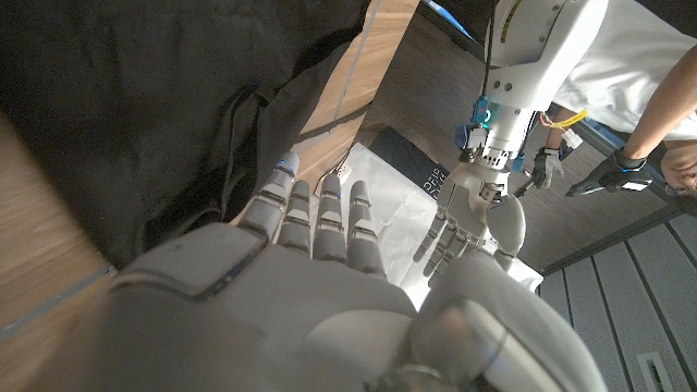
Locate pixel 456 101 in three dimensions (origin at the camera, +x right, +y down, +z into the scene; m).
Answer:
(0.698, -0.638, 1.625)

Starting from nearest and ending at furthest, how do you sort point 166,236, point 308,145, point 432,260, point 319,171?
point 166,236 < point 432,260 < point 308,145 < point 319,171

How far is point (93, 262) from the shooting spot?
0.818ft

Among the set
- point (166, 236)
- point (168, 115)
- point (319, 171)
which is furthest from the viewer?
point (319, 171)

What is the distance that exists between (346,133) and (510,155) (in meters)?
0.493

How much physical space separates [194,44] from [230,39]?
36 mm

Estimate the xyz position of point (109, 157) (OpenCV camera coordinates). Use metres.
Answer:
(-0.198, -0.035, 0.196)

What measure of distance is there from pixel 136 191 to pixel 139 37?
13.2cm

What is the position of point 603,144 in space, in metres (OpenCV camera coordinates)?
(1.307, -0.290, 1.260)

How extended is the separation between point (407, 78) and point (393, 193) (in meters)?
1.089

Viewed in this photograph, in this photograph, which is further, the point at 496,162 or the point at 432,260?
the point at 432,260

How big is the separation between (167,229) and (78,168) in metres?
0.121

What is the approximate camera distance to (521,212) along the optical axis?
28.2 cm

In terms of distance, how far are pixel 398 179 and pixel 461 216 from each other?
649 mm

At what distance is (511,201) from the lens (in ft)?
0.947

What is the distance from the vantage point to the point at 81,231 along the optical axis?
220mm

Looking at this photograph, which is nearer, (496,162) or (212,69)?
(212,69)

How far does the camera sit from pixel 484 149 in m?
0.312

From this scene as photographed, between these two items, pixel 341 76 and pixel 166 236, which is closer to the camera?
pixel 166 236

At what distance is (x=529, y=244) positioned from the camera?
1.794 m

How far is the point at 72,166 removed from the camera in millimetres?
178

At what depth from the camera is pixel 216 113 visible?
263 millimetres

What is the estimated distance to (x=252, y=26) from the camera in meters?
0.238
